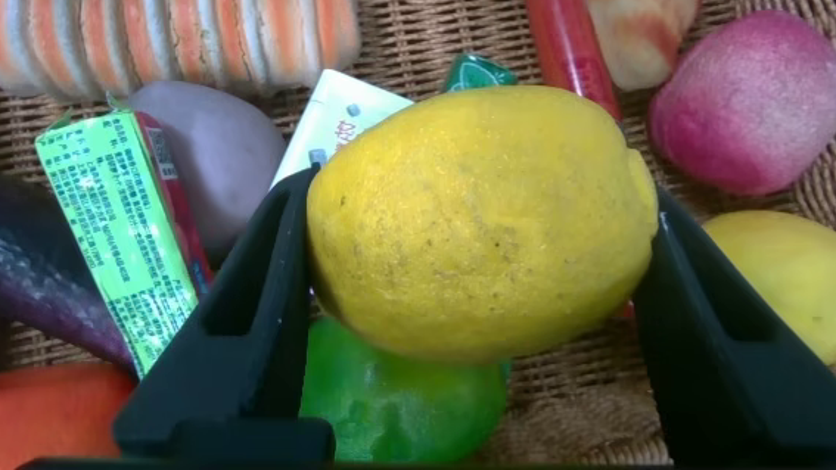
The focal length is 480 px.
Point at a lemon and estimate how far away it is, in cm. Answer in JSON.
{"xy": [482, 205], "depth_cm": 8.2}
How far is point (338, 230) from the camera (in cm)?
9.1
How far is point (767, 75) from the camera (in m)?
0.169
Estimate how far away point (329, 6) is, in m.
0.189
